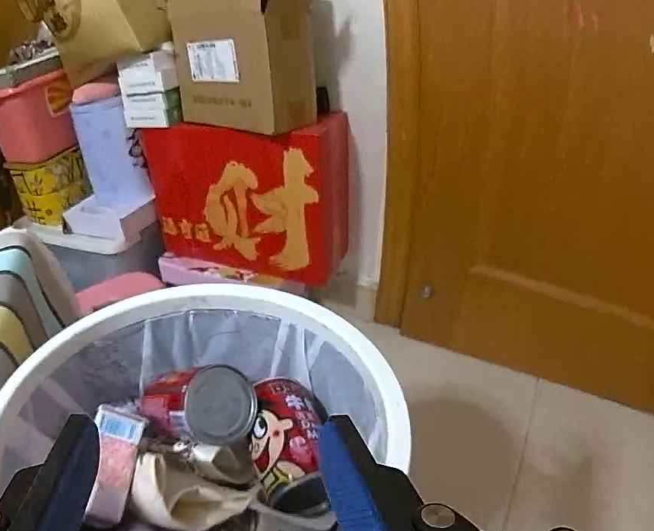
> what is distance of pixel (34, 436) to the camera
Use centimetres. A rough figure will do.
Estimated at 23 cm.
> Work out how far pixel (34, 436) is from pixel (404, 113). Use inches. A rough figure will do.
They're about 29 in apart.
